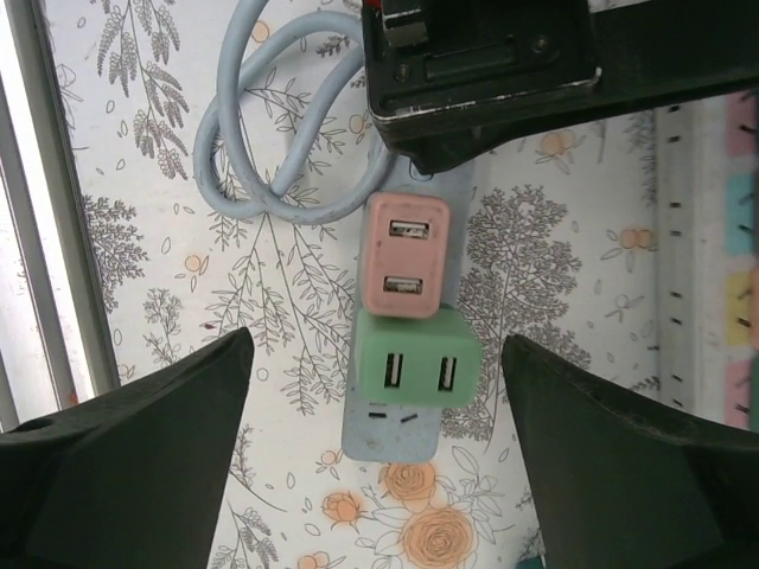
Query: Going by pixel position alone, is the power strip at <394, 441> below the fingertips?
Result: yes
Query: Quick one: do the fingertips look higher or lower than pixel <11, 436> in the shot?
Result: higher
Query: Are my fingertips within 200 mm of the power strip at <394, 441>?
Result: yes
